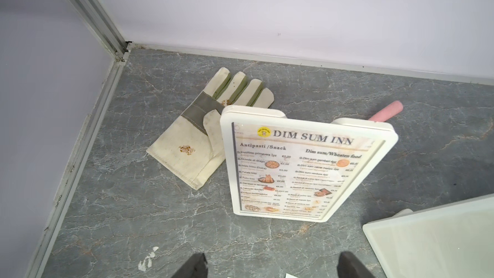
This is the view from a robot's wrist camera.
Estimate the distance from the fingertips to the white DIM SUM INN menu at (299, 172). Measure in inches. The gap from the gripper tips to the white DIM SUM INN menu at (299, 172) is around 5.6 inches.
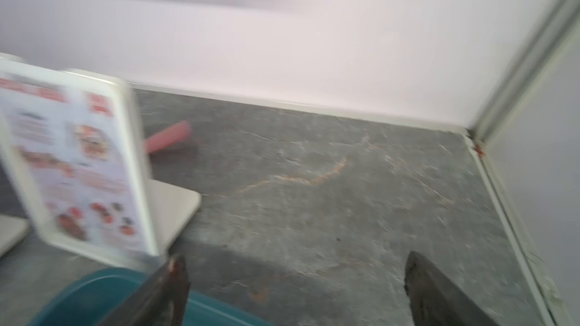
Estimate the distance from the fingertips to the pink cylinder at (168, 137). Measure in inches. The gap from the gripper tips to the pink cylinder at (168, 137) is around 14.5 inches.
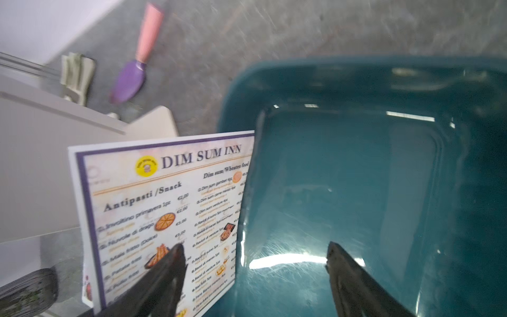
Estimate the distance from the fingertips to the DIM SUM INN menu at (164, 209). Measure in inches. The gap from the gripper tips to the DIM SUM INN menu at (164, 209) is around 3.2 inches.
